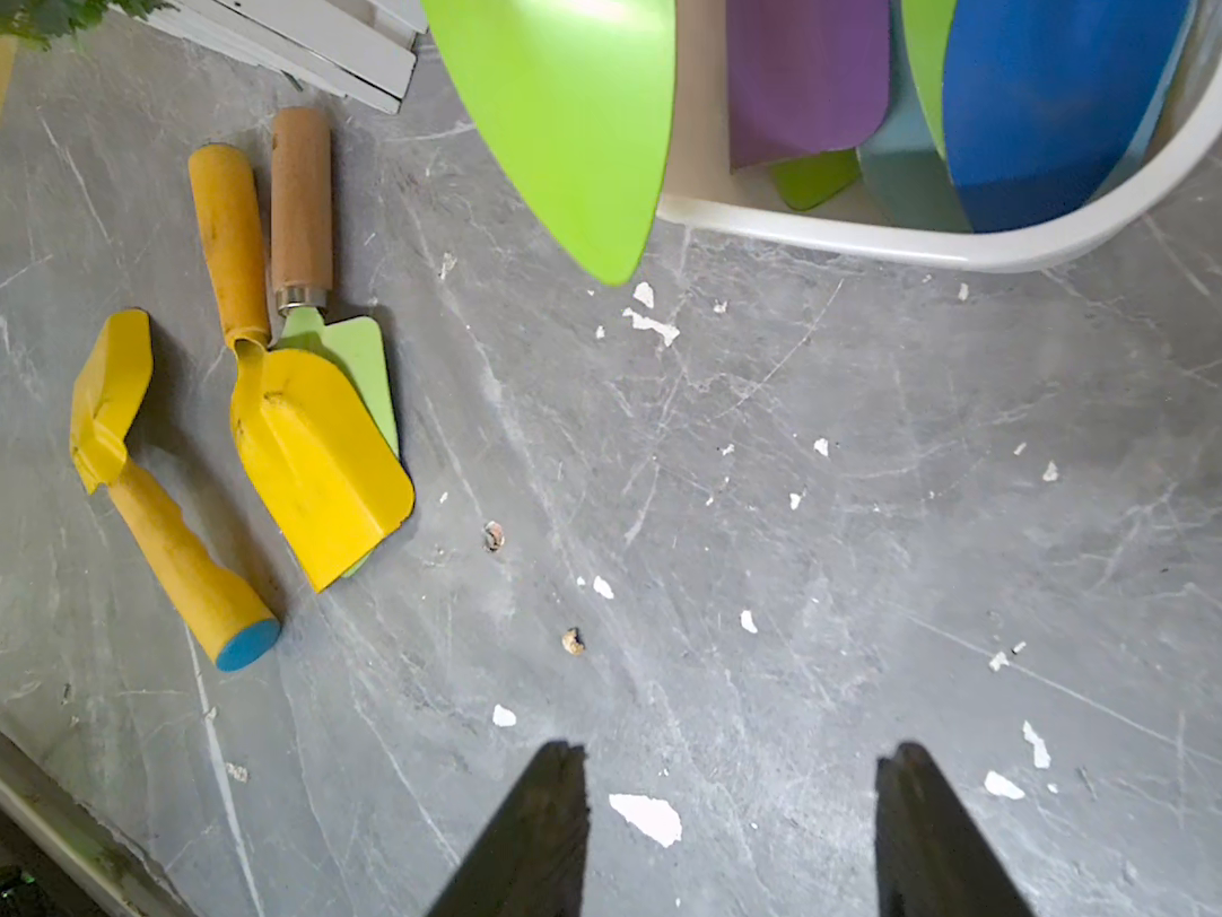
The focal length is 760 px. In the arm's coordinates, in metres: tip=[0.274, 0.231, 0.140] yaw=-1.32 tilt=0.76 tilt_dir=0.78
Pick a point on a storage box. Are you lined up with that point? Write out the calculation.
Storage box: pixel (959, 244)
Going straight down, the gripper lands at: (926, 625)
Error right in the picture ≈ 0.023 m
Error up in the picture ≈ 0.083 m
Picture right, in the arm's axes = (cos(yaw), sin(yaw)) = (cos(-1.32), sin(-1.32)) = (0.248, -0.969)
Picture up, in the arm's axes = (-sin(yaw), cos(yaw)) = (0.969, 0.248)
Move = error right × picture right + error up × picture up = 0.023 × (0.248, -0.969) + 0.083 × (0.969, 0.248) = (0.086, -0.002) m
New position = tip + move = (0.274, 0.231) + (0.086, -0.002) = (0.360, 0.229) m
Distance to move = √(0.086² + (-0.002)²) = 0.086 m
Lined up (within 0.02 m)? 0.086 ≥ 0.02, so no
